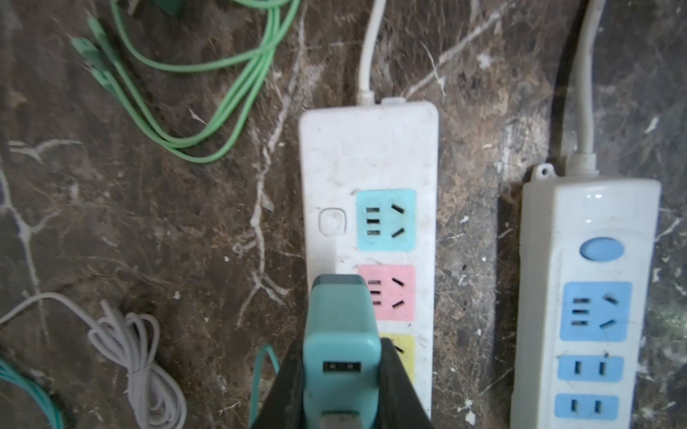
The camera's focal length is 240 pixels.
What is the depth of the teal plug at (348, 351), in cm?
7.6
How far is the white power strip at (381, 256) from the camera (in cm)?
14.2
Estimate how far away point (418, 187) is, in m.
0.134
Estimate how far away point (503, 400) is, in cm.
17.9
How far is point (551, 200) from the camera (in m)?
0.131
